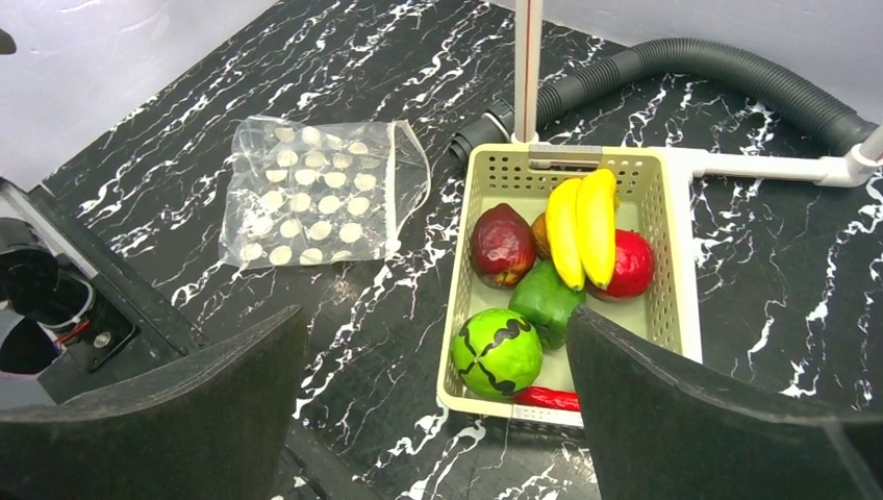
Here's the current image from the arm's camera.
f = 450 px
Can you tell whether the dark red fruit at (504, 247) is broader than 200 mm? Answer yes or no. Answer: no
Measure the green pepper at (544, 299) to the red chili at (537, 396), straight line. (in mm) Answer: 92 mm
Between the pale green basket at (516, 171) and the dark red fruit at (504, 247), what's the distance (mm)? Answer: 120 mm
